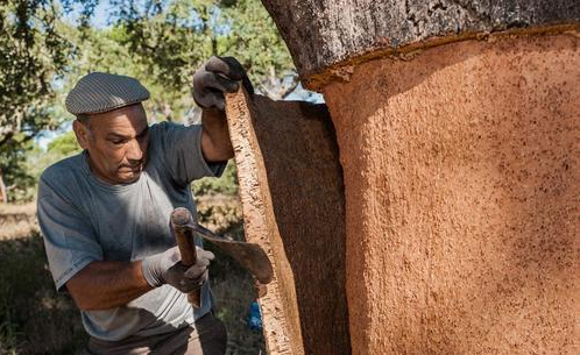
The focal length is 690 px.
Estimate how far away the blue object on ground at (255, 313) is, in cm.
509.4
